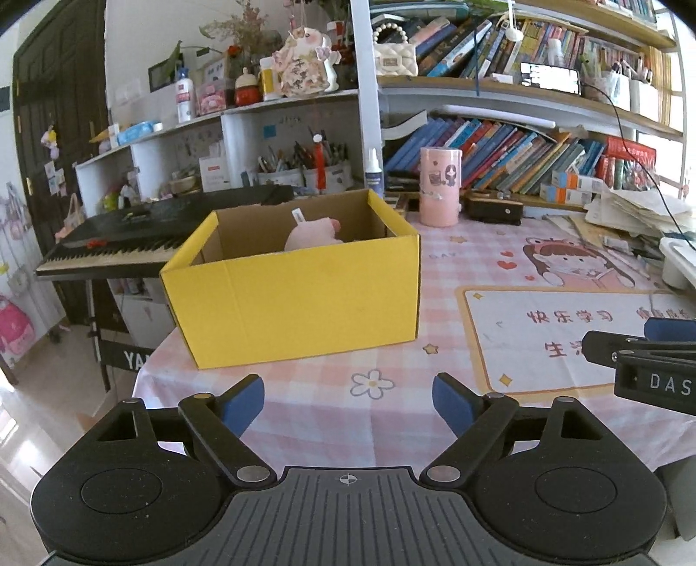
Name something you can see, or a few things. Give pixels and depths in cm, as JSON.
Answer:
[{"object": "yellow box", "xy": [300, 300], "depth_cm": 28.8}, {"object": "pink plush toy", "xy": [311, 235], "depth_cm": 37.9}, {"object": "pink checked tablecloth", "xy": [392, 418], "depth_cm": 26.1}]

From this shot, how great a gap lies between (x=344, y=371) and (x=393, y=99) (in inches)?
34.30

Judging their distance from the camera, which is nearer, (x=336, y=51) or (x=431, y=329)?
(x=431, y=329)

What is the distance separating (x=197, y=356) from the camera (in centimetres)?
30.4

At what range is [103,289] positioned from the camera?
143.4cm

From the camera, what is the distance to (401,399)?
268 millimetres

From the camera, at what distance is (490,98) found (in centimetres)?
66.9

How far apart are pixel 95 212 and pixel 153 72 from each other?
62.3 centimetres

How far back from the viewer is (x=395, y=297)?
0.302 meters

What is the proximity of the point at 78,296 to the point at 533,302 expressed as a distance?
7.924 feet

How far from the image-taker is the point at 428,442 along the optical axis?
266 mm

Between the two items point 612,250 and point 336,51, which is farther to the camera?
point 336,51

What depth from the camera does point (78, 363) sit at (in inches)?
55.50

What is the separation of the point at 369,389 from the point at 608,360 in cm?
20.1

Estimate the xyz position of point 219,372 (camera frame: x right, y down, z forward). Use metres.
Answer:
(-0.135, 0.074, 0.310)

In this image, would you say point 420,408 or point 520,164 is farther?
point 520,164

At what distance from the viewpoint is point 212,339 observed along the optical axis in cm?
29.5

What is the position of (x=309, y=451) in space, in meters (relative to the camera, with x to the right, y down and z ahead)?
(-0.042, 0.156, 0.307)
